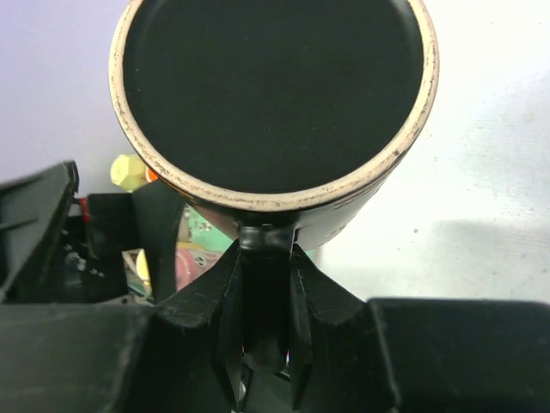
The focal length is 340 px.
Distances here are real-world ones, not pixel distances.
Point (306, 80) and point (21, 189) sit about 17 centimetres from each other.
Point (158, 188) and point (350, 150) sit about 20 centimetres from each other.
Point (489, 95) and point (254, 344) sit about 42 centimetres from each other.
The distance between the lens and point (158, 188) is 26 centimetres.
